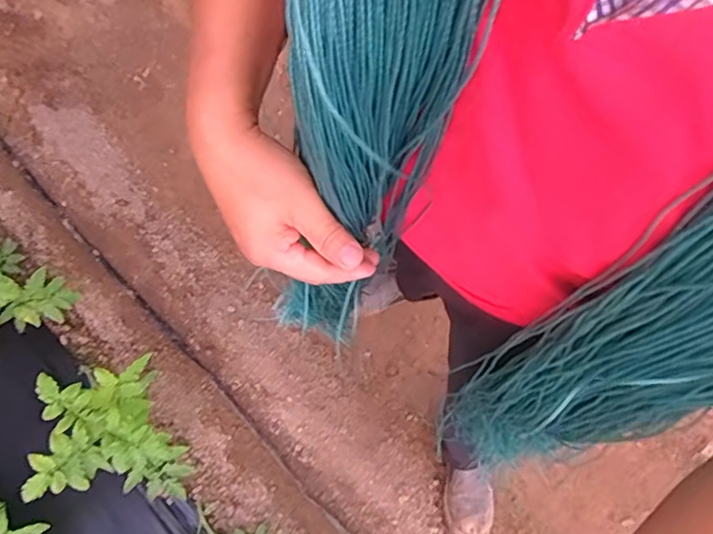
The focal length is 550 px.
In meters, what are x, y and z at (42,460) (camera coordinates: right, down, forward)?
(-0.533, 0.329, 0.910)

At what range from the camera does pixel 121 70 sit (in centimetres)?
144.7

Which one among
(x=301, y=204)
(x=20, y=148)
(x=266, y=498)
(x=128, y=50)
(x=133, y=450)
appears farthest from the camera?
(x=128, y=50)

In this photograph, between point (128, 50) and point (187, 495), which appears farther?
point (128, 50)

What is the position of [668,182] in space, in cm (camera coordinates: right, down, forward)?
(9.8, -2.7, 18.1)

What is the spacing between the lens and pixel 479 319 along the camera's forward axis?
0.500 meters

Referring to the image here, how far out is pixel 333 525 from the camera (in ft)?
3.660

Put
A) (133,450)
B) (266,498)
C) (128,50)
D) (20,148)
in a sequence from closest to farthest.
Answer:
(133,450) < (266,498) < (20,148) < (128,50)

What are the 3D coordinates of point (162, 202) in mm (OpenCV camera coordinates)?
(-473, -157, 1321)

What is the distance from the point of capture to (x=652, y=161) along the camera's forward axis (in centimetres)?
18.0

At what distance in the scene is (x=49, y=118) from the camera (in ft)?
4.316

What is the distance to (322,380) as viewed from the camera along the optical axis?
122.6cm

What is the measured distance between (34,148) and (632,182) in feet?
4.613

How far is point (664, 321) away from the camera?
0.856 ft

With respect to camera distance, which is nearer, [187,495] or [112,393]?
[112,393]

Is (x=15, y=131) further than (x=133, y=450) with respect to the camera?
Yes

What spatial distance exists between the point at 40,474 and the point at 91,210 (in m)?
0.594

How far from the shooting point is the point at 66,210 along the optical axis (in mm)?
1235

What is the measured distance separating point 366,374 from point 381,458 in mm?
186

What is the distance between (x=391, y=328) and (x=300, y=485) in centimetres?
41.0

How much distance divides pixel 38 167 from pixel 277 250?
3.798 ft

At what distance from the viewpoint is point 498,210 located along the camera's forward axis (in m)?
0.250

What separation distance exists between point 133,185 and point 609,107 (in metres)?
1.308
